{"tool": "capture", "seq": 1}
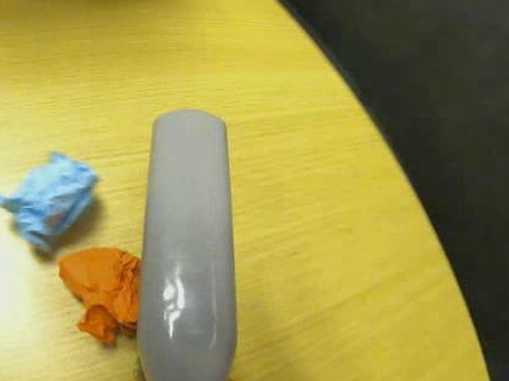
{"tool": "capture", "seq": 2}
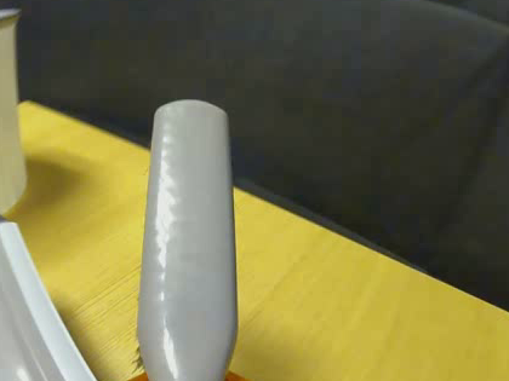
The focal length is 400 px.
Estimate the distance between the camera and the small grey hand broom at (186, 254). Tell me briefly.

I'd say 122 mm.

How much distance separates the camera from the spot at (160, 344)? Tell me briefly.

Maybe 105 mm.

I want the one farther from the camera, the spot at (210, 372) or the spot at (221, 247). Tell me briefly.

I think the spot at (221, 247).

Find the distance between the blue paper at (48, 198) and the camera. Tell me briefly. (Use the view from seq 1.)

Estimated at 145 mm.

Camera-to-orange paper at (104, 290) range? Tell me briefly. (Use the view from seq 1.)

The orange paper at (104, 290) sits about 140 mm away.

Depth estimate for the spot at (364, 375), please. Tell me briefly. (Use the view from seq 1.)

It's about 189 mm away.

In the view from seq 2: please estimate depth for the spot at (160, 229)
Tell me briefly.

Its depth is about 127 mm.

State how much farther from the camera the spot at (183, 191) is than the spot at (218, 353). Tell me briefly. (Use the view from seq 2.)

Depth difference is 27 mm.

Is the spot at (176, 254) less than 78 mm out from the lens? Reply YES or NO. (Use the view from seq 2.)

NO

